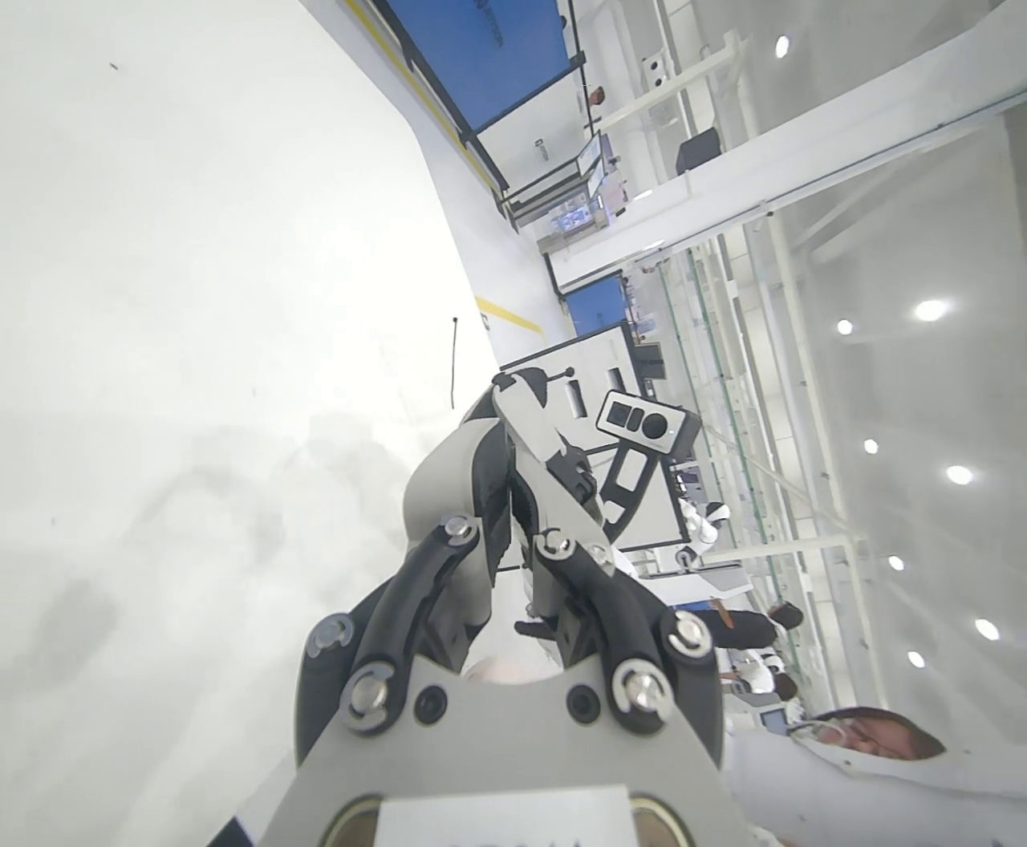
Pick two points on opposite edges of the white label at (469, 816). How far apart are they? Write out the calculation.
Actual size ≈ 3.3 cm
Endpoints: (379, 816), (631, 816)
Size in pixels = 631 − 379 = 252 px
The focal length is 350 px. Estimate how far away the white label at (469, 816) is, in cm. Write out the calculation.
Depth = focal length × actual size ÷ size in pixels = 350 × 3.3 ÷ 252 = 4.6 cm
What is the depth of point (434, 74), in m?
1.88
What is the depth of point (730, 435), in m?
3.93
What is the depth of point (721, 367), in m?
3.82
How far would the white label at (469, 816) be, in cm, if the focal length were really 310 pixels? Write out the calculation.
Depth = focal length × actual size ÷ size in pixels = 310 × 3.3 ÷ 252 = 4.1 cm
